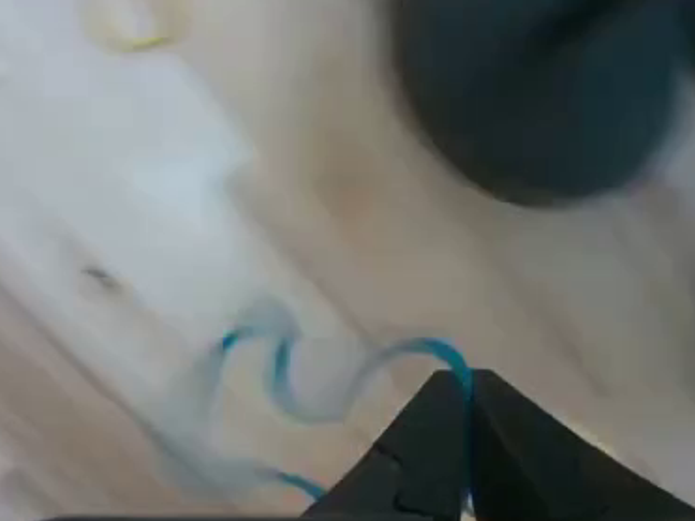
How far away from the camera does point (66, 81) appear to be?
22.7cm

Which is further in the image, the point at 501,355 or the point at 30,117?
the point at 501,355

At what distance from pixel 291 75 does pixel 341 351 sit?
0.373ft

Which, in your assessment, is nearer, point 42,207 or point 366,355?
point 42,207

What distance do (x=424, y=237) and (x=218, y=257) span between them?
87 mm

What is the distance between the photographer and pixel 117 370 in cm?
21.8

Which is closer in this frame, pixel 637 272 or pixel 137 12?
pixel 137 12

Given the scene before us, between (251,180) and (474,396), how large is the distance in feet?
0.554

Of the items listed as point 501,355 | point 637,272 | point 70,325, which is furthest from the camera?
point 637,272

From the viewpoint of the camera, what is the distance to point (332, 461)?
0.236 m

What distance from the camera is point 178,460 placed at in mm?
219

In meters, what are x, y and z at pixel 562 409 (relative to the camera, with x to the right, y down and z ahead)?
(0.101, 0.070, 0.272)

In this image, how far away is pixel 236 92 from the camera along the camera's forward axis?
0.805 ft

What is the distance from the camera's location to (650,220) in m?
0.303

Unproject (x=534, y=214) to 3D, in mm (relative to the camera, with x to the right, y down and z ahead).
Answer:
(89, -22, 281)

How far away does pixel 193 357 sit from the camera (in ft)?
0.741

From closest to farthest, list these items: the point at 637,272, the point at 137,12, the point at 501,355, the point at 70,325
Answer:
the point at 70,325, the point at 137,12, the point at 501,355, the point at 637,272

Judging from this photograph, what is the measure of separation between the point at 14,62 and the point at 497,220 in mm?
196

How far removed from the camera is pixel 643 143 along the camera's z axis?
0.274 meters

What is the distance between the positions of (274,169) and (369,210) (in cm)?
4.2

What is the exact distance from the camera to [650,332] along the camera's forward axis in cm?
29.4

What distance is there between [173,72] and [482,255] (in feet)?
0.481

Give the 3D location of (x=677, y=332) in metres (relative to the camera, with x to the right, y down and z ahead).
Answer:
(0.172, 0.037, 0.299)
